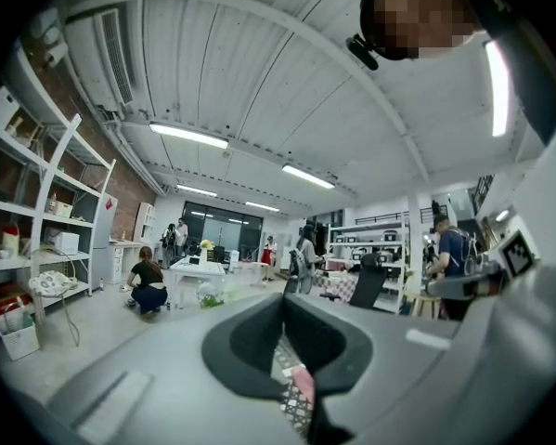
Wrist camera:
> Which sits closer to the camera, pixel (337,128) or pixel (267,142), in this frame?
Pixel (337,128)
> Which sits closer to the camera, pixel (164,122) or pixel (168,191), in this frame?
Pixel (164,122)
> Which sits closer to the camera, pixel (223,169) or pixel (212,158), in this frame?
Pixel (212,158)
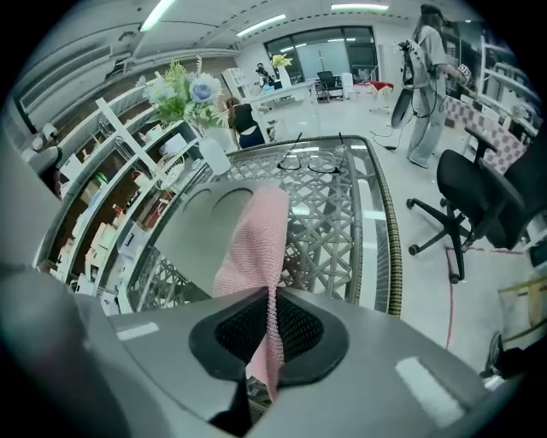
> Which sits closer to the camera, the box seen at (201,231) or pixel (340,279), in this frame?
Pixel (340,279)
> Which sits closer to the camera, pixel (385,224) or pixel (267,140), in this frame?
Pixel (385,224)
> Which sits closer to the camera, pixel (185,227) or pixel (207,179), in this frame?
Pixel (185,227)
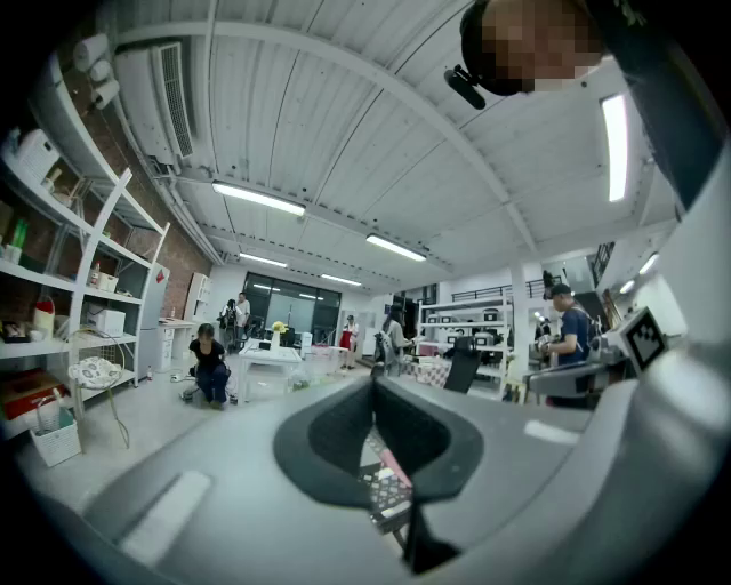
> Which sits closer to the camera, pixel (359,209) or pixel (299,266), in this frame?
Pixel (359,209)
> Which sits closer to the camera, pixel (458,185) or pixel (441,234), in this frame?
Pixel (458,185)
> Which sits closer to the camera, pixel (512,362) or pixel (350,238), in this frame?
Pixel (512,362)
